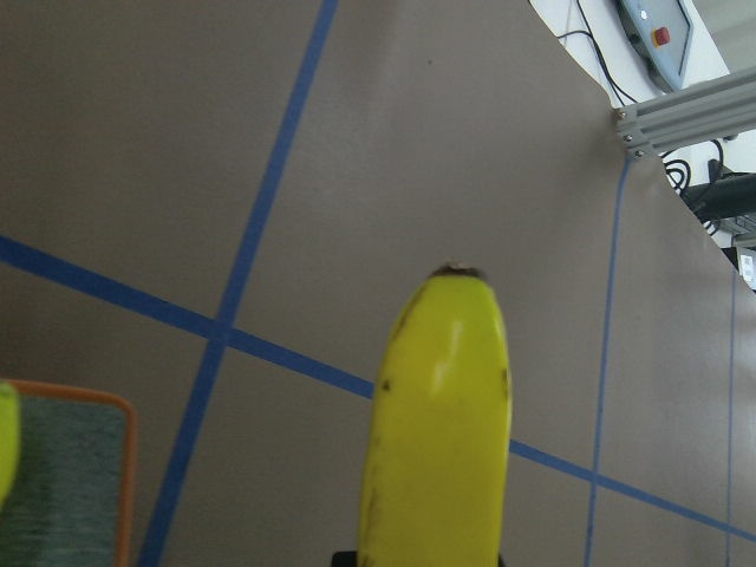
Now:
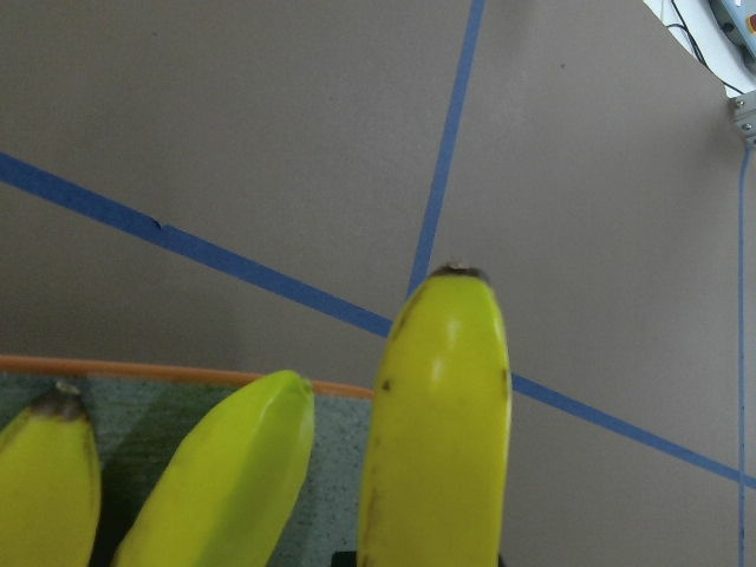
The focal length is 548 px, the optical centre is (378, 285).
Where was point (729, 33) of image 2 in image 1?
[636, 44]
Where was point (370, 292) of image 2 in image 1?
[179, 289]
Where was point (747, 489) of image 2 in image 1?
[598, 488]
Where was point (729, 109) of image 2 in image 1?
[612, 119]
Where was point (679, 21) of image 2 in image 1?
[586, 29]
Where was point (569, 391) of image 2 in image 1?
hidden
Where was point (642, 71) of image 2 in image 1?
[521, 76]
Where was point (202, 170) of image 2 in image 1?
out of view
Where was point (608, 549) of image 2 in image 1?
hidden
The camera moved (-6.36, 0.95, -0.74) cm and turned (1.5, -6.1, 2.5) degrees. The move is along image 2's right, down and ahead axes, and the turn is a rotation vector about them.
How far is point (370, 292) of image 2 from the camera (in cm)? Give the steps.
Same point in image 1: (179, 289)
Lens distortion: small
Without the rotation = (179, 289) rotated by (-1.5, 6.1, -2.5) degrees = (243, 310)
Parallax in x = 243 − 370 = -127 px
Pixels from centre = 243 − 378 = -135 px
Depth = (focal length × move right − pixels from centre × move ahead) ÷ parallax = (548 × (-6.36) − (-135) × (-0.74)) ÷ (-127) = (-3485.28 − 99.9) ÷ (-127) = -3585.18 ÷ (-127) = 28.2 cm
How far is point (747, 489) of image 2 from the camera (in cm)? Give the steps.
Same point in image 1: (598, 488)
Lens distortion: small
Without the rotation = (598, 488) rotated by (-1.5, 6.1, -2.5) degrees = (682, 504)
Parallax in x = 682 − 747 = -65 px
Pixels from centre = 682 − 378 = 304 px
Depth = (focal length × move right − pixels from centre × move ahead) ÷ parallax = (548 × (-6.36) − 304 × (-0.74)) ÷ (-65) = (-3485.28 − (-224.96)) ÷ (-65) = -3260.32 ÷ (-65) = 50.2 cm
